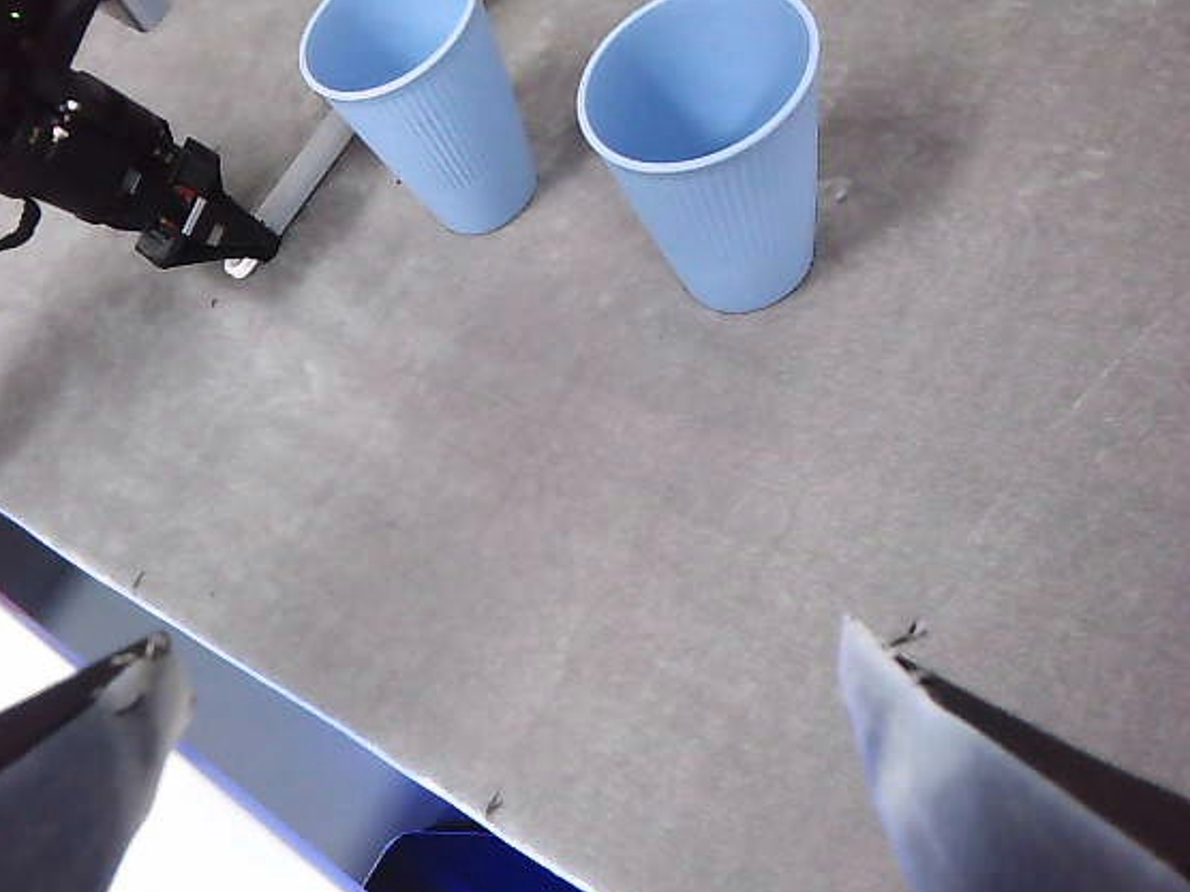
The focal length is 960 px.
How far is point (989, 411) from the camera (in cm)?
35.3
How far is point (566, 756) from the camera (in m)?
0.360
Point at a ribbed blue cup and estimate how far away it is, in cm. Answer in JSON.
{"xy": [399, 45], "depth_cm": 44.2}
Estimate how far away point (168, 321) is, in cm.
54.4
